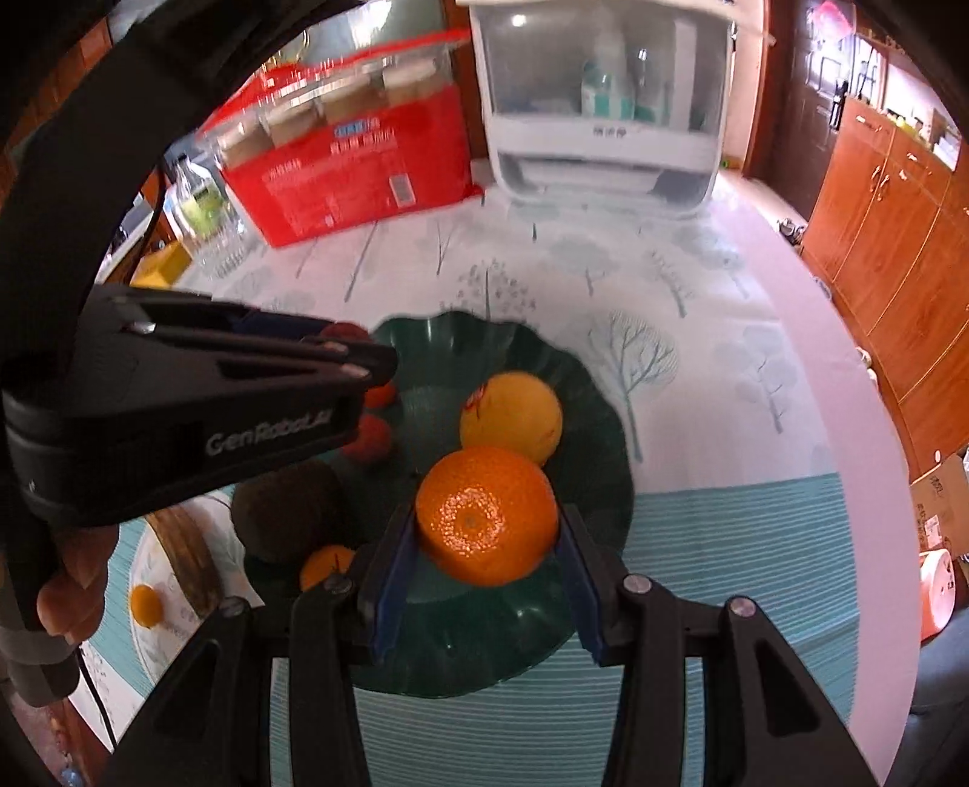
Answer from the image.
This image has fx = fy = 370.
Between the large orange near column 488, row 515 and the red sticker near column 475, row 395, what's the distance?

About 10.2 cm

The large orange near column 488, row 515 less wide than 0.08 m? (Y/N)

Y

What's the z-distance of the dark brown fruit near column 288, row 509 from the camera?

About 16.5 cm

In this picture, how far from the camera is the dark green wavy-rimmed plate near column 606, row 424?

About 19.9 cm

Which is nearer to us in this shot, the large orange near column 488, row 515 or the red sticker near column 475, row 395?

The large orange

